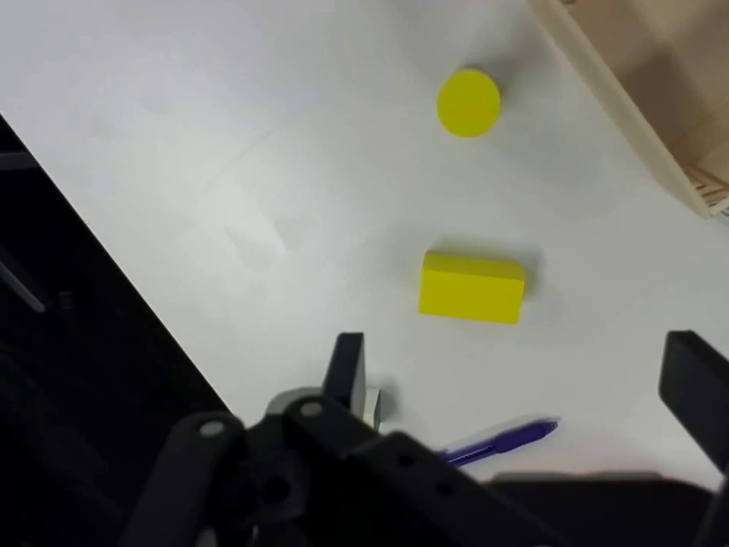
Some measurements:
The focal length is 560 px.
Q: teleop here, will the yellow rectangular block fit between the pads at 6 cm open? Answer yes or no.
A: yes
